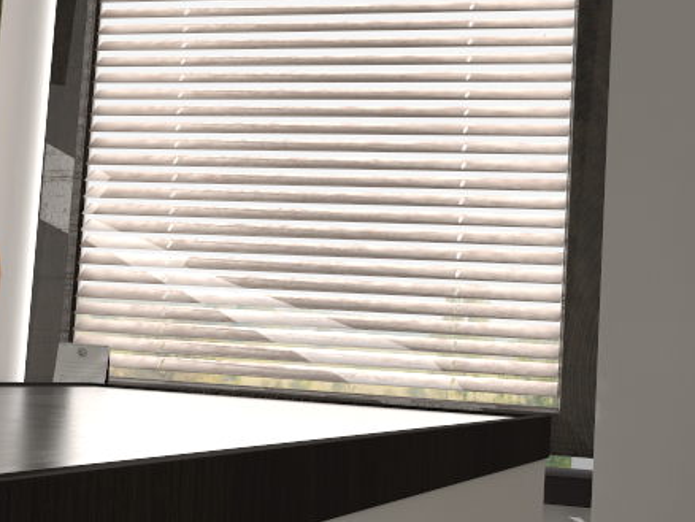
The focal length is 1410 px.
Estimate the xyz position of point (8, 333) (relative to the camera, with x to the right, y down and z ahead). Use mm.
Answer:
(-704, 151, 2931)

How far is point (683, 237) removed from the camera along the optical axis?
7.51ft

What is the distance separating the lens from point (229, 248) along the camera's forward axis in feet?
9.37

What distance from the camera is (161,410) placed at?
138 centimetres

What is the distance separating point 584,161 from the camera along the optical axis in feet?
8.58

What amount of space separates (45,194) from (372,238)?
0.72 metres

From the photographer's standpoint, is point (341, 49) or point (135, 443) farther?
point (341, 49)

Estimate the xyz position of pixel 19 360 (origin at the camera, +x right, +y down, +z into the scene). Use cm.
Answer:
(-69, 21, 298)

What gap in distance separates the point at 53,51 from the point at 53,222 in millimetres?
368

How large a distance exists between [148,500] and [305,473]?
0.23 m

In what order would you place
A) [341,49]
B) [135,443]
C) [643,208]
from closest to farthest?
[135,443], [643,208], [341,49]

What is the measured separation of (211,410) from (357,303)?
1331 millimetres

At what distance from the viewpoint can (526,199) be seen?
2693 mm

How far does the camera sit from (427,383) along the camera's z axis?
2707 mm

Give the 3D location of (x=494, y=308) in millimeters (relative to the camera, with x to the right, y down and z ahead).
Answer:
(280, 90, 2689)

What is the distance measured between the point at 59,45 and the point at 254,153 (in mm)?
9638

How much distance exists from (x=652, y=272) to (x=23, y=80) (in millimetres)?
1399

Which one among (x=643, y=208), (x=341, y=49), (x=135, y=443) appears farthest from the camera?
(x=341, y=49)

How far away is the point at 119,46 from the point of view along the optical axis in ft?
9.76

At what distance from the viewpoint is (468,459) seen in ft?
4.50

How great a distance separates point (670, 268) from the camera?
7.51 ft
